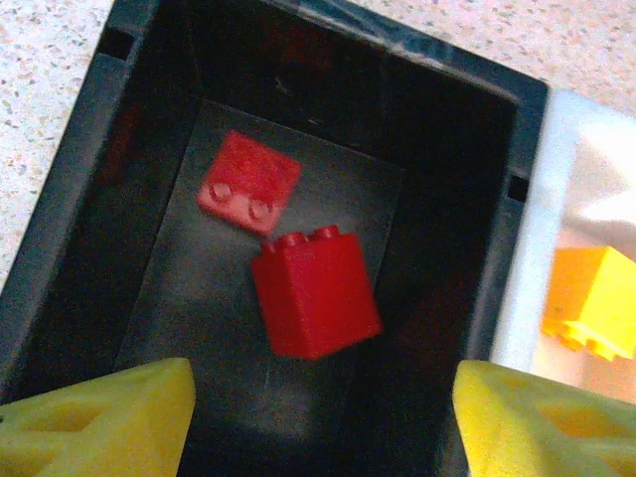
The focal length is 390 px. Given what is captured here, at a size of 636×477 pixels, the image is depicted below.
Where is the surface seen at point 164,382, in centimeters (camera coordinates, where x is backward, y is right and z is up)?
(-7.9, -3.1, -2.9)

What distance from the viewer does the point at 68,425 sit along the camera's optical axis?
7.1 cm

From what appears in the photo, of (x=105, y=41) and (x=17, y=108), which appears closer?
(x=105, y=41)

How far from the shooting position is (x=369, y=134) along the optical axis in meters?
0.159

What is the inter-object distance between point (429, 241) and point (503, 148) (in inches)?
1.62

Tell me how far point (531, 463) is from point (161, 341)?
13.8cm

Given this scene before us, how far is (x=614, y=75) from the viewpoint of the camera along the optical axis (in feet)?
0.719

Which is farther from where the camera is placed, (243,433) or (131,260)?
(243,433)

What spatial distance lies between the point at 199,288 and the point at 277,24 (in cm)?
10.5

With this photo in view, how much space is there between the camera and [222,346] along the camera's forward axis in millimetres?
163

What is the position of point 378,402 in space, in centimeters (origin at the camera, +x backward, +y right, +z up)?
(-14.1, 2.2, -6.0)

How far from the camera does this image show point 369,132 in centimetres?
15.8

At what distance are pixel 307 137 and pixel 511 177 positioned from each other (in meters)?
0.093

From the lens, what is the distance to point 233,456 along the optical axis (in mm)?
159

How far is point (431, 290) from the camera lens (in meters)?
0.128

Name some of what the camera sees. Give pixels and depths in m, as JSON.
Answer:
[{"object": "flat red brick", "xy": [248, 184], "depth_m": 0.152}, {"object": "black bin", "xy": [70, 199], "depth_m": 0.087}, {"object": "yellow-orange brick", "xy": [586, 303], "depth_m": 0.165}, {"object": "taller red brick", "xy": [313, 293], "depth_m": 0.135}]

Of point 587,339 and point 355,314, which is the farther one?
point 587,339

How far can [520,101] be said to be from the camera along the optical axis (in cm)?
11.2
